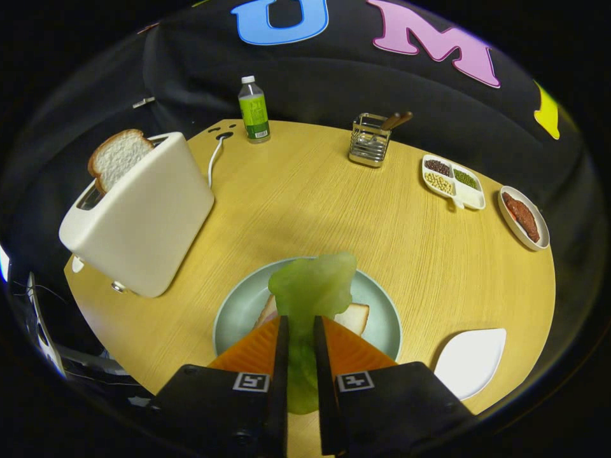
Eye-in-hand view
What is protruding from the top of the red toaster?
A slice of bread, but the toaster is white.

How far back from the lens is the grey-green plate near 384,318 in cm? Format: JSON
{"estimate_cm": 19.8}

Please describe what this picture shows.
A gripper with orange and black fingers holds a leafy green item over a plate with bread, with a toaster, a bottle and several small dishes nearby.

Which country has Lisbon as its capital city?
Lisbon is the capital city of Portugal.

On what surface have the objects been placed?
A light wooden tabletop.

